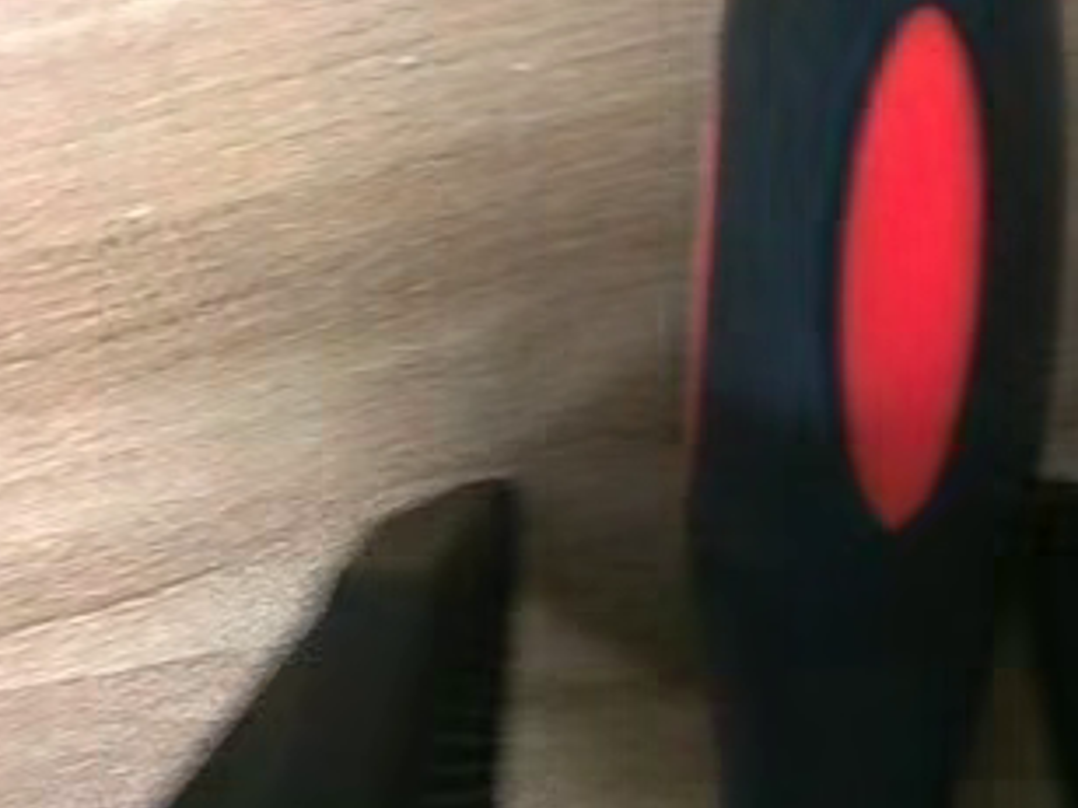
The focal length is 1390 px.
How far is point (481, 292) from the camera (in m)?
0.106
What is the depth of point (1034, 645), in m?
0.102
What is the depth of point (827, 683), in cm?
8.8
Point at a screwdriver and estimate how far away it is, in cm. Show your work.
Pixel: (880, 222)
Endpoints: (688, 511), (1016, 535)
Span in the image = sqrt((1016 - 688)^2 + (535 - 511)^2) = 329 px
Physical span ≈ 2.1 cm
Depth = focal length * physical span / span in the image = 1390 * 2.1 / 329 = 8.9 cm
